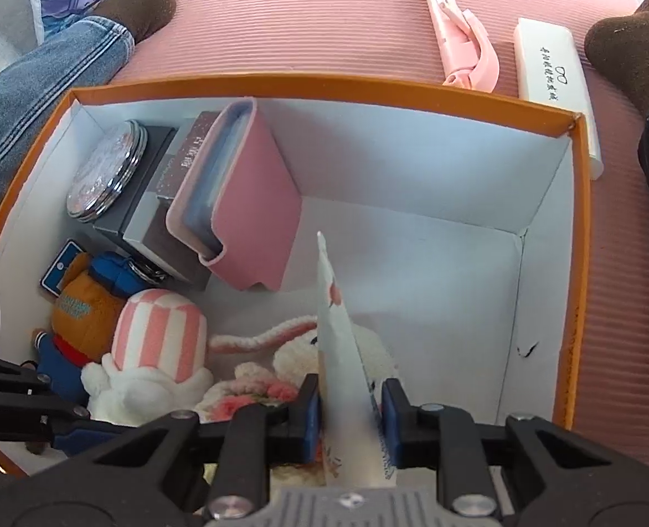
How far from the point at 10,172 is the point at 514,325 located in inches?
15.71

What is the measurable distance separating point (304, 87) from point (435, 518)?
17.5cm

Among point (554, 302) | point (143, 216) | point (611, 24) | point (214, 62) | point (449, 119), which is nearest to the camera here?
point (554, 302)

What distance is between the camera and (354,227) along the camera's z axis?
0.259 m

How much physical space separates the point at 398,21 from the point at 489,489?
394mm

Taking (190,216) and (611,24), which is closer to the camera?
(190,216)

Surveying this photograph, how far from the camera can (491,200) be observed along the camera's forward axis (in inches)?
8.42

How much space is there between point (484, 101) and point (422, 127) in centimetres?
3.5

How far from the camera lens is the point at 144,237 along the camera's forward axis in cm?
19.9

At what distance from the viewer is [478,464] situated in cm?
6.4

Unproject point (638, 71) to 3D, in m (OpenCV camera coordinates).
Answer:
(0.246, -0.160, 0.232)

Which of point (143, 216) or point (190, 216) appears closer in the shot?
point (190, 216)

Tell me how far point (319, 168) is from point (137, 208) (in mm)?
105

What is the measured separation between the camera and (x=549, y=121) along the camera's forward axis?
5.77 inches

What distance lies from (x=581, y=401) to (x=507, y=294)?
0.256ft

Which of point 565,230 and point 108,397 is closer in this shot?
point 565,230

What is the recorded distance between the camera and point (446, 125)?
0.564 feet

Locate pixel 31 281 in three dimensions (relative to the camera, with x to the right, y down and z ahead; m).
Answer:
(-0.189, 0.008, 0.216)

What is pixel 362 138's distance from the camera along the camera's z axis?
200mm

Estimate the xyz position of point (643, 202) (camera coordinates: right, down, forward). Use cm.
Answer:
(22.4, -4.7, 22.7)

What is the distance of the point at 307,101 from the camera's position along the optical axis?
184 mm

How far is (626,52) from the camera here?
23.9 cm

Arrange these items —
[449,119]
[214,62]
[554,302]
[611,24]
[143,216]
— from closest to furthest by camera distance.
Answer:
[554,302] < [449,119] < [143,216] < [611,24] < [214,62]
